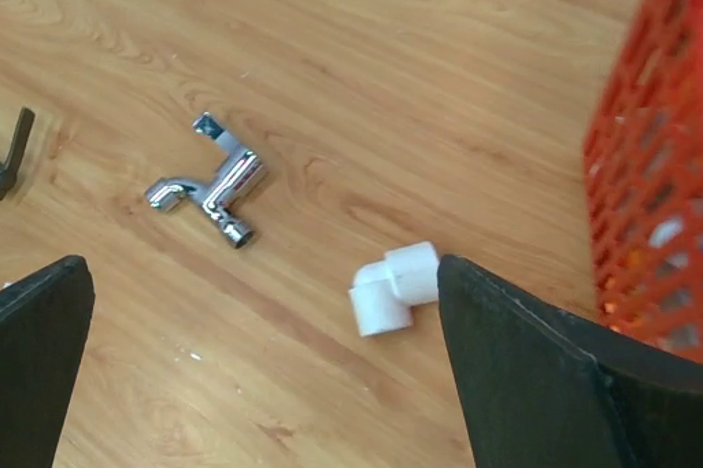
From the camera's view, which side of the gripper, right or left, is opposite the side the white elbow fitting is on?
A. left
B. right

A.

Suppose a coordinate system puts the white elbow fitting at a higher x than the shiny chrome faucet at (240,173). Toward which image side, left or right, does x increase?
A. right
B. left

A.

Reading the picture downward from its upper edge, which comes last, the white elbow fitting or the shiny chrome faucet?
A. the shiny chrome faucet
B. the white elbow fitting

B.

